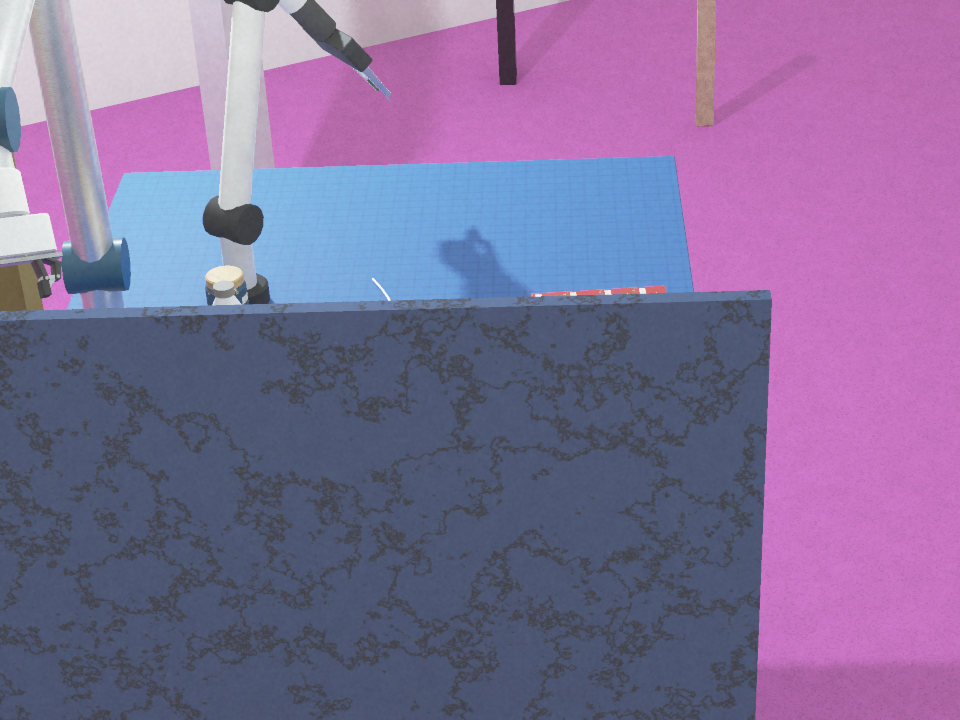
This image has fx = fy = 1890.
Between the point at <432, 659> and the point at <376, 209>, how far is it (feet)? Tell me briefly.
My estimate is 4.0 feet.

which one is more distant the point at <238, 20> or the point at <303, 551>
Tell me briefly.
The point at <238, 20>, it's more distant.

Could you tell me how far apart the point at <238, 20> and the point at <597, 290> really are (feet)? Tell me briefly.
Estimated: 2.2 feet.

closest to cam between the point at <328, 25> and the point at <923, 245>? Tell me briefly.
Looks like the point at <328, 25>.

The point at <597, 290> or the point at <432, 659>: which one is farther away from the camera? Tell me briefly.
The point at <597, 290>, by depth.

is the point at <376, 209> further away than 5 feet from cam
(yes/no)
Yes.

Give me the direct distance from the point at <303, 551> to the point at <923, 245>. (in feet) Tell me briefly.
The distance is about 10.6 feet.

